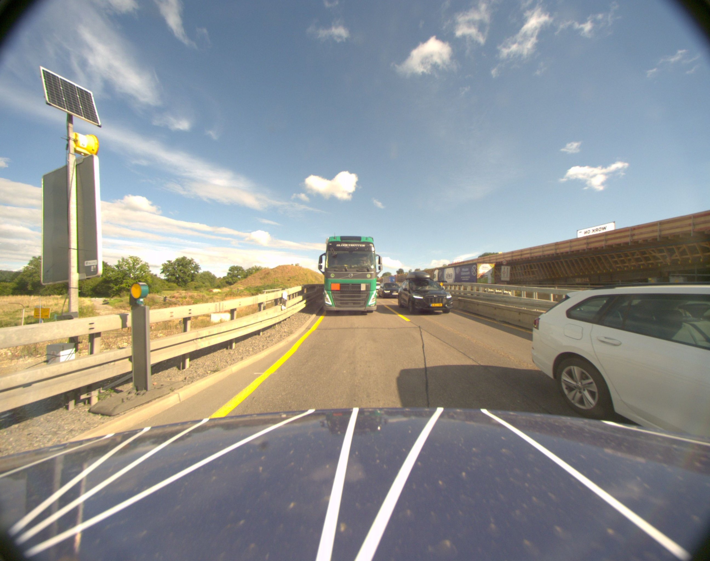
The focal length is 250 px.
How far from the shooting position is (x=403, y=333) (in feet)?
26.6

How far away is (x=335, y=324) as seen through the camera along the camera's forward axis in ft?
32.3

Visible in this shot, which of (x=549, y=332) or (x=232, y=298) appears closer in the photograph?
(x=549, y=332)

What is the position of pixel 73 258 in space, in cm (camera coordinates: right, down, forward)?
(-356, -31, 314)

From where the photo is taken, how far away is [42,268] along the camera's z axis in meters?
3.43

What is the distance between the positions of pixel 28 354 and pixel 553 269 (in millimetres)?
41768

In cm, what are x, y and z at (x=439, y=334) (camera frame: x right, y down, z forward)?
(260, 160, 780)

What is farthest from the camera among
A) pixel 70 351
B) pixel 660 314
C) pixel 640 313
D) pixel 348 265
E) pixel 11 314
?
pixel 11 314

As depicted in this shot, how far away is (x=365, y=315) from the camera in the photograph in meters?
12.2

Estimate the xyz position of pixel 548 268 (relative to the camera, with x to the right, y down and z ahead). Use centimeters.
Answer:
(2600, -205, 3368)

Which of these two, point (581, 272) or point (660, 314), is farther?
point (581, 272)

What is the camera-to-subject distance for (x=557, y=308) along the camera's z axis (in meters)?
3.35

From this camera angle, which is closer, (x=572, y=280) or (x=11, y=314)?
(x=572, y=280)

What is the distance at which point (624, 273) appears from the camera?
23333mm

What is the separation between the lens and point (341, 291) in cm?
1338

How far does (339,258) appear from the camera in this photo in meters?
12.6

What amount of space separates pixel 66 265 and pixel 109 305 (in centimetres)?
9081

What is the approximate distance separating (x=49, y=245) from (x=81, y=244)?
75cm

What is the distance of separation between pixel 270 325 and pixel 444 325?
6281 mm

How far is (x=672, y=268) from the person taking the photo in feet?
64.7

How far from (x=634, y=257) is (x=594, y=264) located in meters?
6.53

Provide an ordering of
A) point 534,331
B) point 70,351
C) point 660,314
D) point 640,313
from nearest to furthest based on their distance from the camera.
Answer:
point 660,314
point 640,313
point 70,351
point 534,331

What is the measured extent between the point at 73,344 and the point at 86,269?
2.94 feet
